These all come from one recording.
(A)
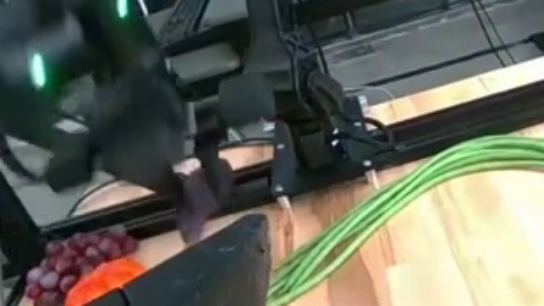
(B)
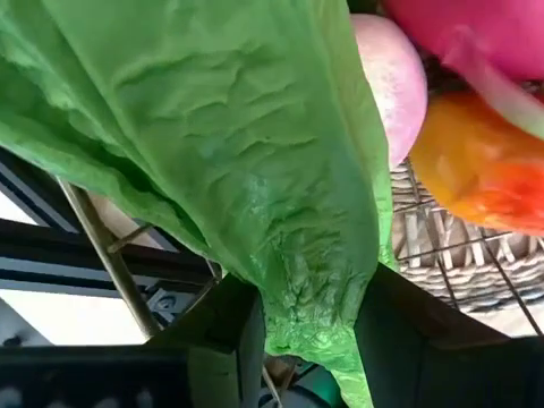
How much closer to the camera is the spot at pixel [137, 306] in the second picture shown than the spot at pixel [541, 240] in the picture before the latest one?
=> 38.0 centimeters
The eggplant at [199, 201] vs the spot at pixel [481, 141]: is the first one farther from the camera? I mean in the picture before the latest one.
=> No
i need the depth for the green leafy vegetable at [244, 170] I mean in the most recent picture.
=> 7.1 centimeters
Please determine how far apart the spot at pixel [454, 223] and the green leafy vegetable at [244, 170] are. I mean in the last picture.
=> 16.3 centimeters
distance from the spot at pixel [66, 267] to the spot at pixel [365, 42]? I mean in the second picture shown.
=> 14.7 centimeters
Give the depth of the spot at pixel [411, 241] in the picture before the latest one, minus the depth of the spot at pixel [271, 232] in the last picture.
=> 47.3 centimeters
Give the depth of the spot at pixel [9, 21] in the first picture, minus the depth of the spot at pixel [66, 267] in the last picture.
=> 22.1 centimeters
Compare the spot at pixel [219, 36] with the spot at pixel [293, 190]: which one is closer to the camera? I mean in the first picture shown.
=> The spot at pixel [293, 190]
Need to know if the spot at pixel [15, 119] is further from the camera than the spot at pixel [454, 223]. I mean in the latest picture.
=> No
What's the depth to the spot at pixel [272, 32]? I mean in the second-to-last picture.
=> 59.7 centimeters
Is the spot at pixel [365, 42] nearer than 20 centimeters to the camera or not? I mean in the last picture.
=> Yes
